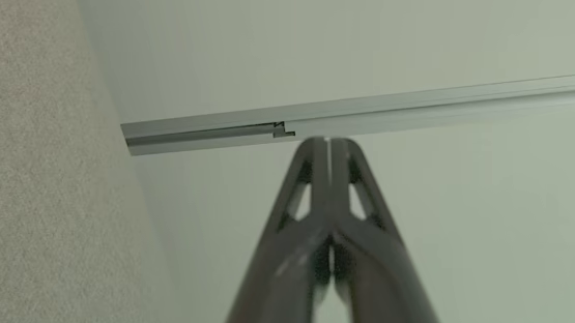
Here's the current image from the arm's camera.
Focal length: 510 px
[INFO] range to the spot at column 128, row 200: 46.0 cm
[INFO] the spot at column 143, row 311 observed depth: 45.3 cm
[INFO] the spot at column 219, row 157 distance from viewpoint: 83.9 cm
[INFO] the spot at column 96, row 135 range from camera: 40.6 cm
